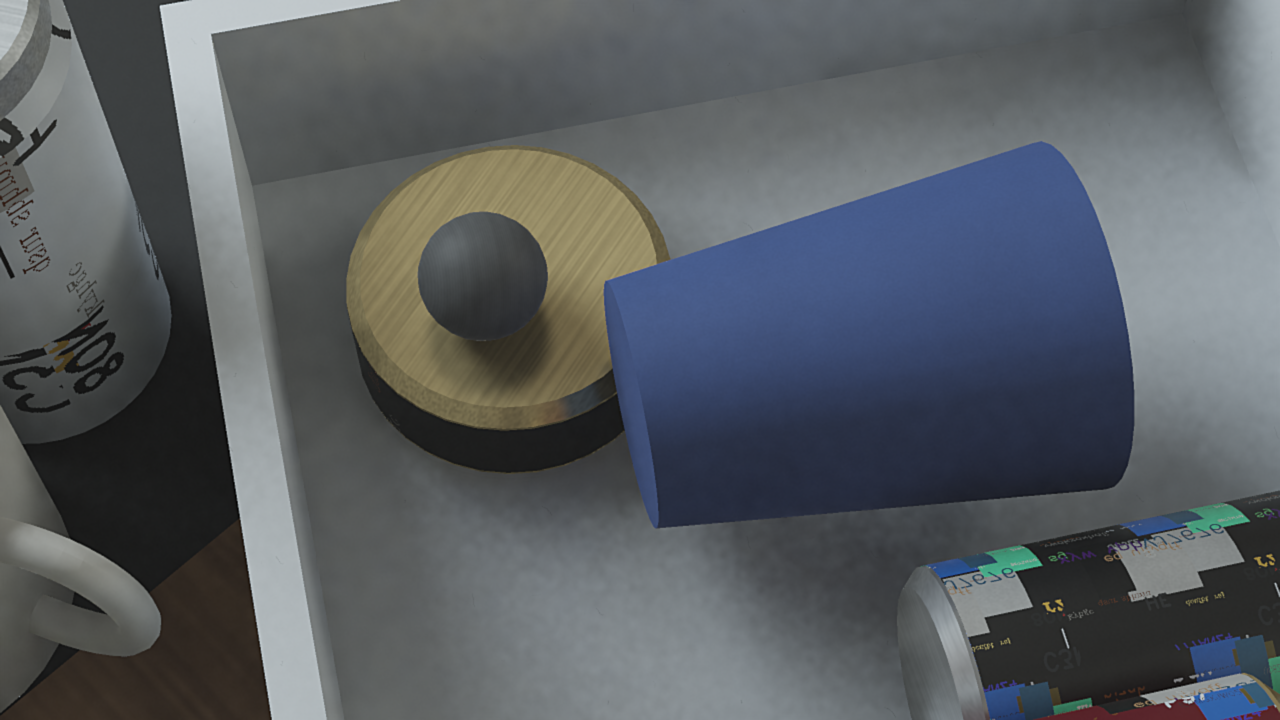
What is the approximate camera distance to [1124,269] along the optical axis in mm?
620

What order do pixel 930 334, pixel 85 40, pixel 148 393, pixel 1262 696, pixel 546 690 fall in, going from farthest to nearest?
pixel 85 40, pixel 148 393, pixel 546 690, pixel 930 334, pixel 1262 696

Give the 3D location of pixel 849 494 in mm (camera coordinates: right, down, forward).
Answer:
(49, 31, 522)

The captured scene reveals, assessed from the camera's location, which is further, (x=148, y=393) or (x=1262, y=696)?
(x=148, y=393)

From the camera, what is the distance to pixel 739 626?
0.570 m

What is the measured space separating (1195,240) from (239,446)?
27.7cm

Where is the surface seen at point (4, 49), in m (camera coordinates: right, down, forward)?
(-0.135, -0.066, 0.473)

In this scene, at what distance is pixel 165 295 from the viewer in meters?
0.603

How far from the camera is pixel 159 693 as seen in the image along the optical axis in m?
0.563

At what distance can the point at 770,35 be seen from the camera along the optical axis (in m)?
0.623

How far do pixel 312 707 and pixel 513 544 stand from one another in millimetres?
107

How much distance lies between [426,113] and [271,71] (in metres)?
0.050

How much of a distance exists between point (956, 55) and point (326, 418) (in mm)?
213

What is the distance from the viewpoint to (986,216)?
514mm

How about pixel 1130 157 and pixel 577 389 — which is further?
pixel 1130 157

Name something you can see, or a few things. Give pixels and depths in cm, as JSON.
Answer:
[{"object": "can", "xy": [525, 373], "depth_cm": 56.4}, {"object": "ball", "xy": [482, 276], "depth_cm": 54.2}]

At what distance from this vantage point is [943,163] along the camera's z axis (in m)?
0.636

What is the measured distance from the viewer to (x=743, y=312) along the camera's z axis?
0.510 meters
